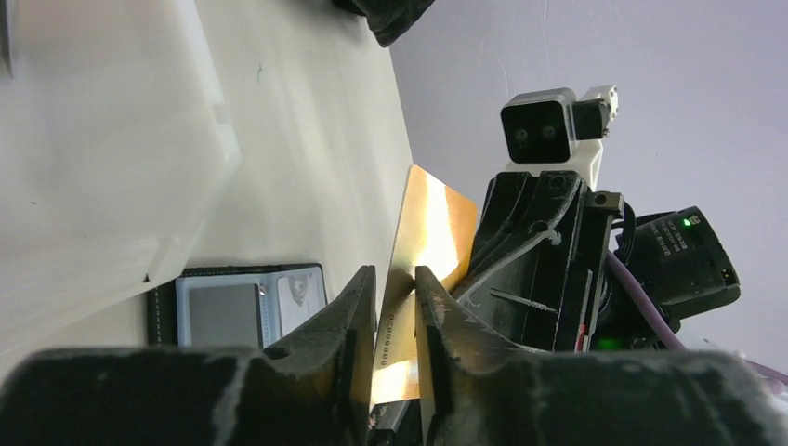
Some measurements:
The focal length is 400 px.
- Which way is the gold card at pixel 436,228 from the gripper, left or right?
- Right
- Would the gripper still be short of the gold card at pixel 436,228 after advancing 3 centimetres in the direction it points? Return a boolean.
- False
